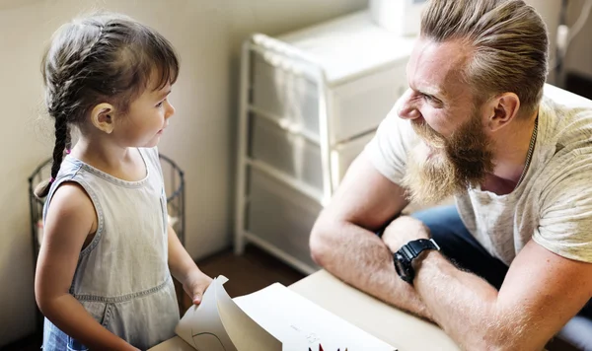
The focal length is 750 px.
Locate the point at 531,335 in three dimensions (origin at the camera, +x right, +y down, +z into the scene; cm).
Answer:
(40, 27, 126)

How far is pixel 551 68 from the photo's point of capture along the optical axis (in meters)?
3.08

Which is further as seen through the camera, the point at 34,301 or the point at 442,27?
the point at 34,301

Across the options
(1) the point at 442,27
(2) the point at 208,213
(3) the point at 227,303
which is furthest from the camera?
(2) the point at 208,213

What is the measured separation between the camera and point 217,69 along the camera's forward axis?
7.39 ft

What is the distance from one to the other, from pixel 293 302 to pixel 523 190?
0.47 m

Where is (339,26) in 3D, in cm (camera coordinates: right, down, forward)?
(14, -48, 240)

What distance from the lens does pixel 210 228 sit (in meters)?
2.48

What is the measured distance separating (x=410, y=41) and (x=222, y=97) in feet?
1.97

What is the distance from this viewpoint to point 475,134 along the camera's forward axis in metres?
1.38

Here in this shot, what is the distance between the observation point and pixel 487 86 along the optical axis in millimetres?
1297

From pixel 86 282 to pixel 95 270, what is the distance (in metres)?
0.03

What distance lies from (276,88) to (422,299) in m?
1.00

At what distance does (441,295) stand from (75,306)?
0.63 metres

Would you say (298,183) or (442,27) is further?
(298,183)

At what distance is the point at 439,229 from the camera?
5.59ft

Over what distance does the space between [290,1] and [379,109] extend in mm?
485

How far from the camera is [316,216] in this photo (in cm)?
227

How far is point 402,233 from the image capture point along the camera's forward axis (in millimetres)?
1498

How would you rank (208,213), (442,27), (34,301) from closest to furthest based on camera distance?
(442,27) < (34,301) < (208,213)

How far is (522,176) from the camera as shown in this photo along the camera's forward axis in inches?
53.7

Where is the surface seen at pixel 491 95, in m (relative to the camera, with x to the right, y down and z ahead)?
(0.34, -0.14, 1.31)
